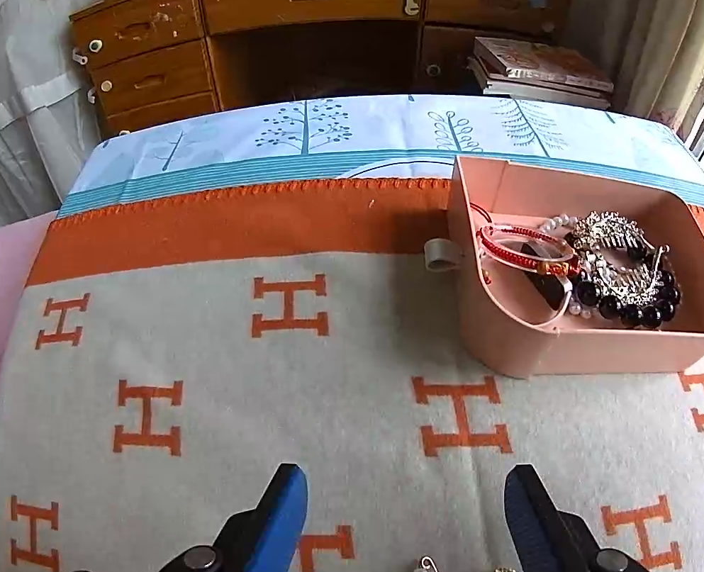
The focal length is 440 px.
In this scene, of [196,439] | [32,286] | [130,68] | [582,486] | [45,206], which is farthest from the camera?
[45,206]

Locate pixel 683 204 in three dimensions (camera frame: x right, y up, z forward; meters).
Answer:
(0.237, 0.073, 0.249)

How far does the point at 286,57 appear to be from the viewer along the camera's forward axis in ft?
3.968

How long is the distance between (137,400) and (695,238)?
1.246 feet

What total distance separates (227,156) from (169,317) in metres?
0.168

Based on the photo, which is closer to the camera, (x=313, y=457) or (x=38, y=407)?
(x=313, y=457)

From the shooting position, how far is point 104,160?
39.0cm

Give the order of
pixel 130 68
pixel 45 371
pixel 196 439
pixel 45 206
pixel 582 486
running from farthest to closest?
pixel 45 206 > pixel 130 68 > pixel 45 371 > pixel 196 439 > pixel 582 486

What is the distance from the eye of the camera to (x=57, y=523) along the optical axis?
0.182 meters

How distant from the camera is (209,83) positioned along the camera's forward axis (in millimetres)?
996

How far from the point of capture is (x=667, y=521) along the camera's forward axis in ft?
0.538

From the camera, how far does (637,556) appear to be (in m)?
0.155

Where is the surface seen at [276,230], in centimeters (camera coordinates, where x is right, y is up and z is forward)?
(-5.2, 4.0, 29.9)

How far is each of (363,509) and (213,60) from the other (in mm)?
1084

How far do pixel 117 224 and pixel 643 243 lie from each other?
39.9 centimetres

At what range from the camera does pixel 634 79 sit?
62.9 cm

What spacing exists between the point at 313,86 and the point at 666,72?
3.289 ft

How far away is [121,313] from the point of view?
266mm

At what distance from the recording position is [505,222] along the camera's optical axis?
0.293 metres

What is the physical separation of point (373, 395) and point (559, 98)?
77.3 centimetres

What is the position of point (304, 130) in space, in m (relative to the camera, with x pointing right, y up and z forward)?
(-0.045, 0.143, 0.380)

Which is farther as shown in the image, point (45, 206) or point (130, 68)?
point (45, 206)

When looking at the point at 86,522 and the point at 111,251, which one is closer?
the point at 86,522
